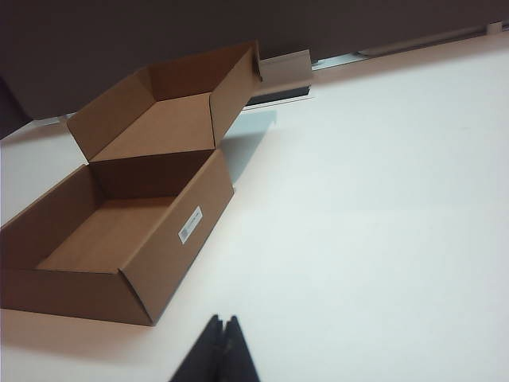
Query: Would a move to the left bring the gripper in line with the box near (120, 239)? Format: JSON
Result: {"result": true}
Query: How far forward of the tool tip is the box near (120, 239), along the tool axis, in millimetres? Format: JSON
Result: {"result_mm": 248}
